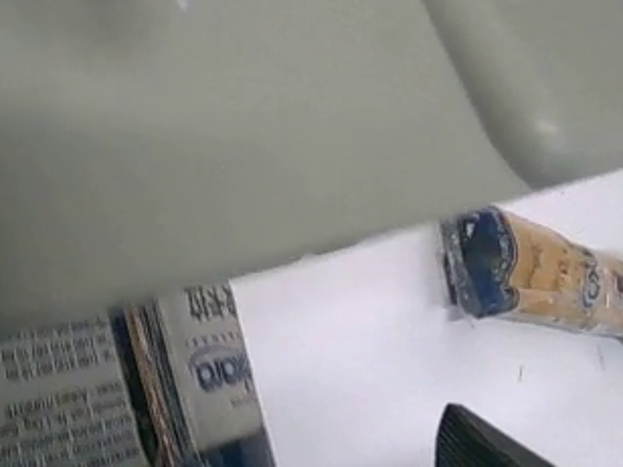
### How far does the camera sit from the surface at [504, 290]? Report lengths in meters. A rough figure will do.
Maybe 0.48m.

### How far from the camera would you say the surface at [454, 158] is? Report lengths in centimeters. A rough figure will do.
Roughly 12cm.

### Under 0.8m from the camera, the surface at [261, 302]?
yes

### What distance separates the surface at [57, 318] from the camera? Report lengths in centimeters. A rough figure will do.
7cm.

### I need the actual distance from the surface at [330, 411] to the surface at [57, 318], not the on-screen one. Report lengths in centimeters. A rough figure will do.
Looks like 35cm.

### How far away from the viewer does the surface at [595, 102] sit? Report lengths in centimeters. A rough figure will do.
Around 13cm.

